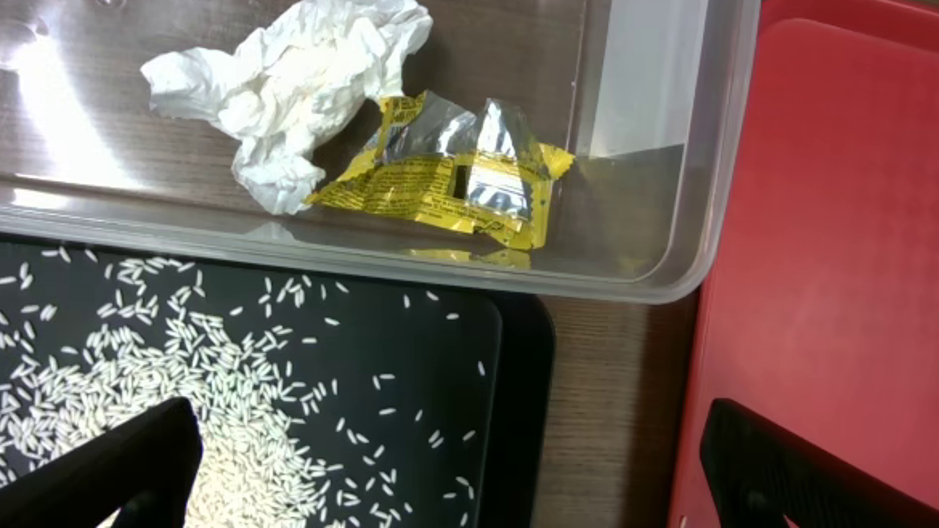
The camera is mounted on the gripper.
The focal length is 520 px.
Should the end effector go left or right so it's aligned with the red tray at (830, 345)? Tell me briefly. My answer: right.
How far ahead, along the approach direction, is the red tray from the gripper fingers? Report lengths in m. Tell me briefly. 0.155 m more.
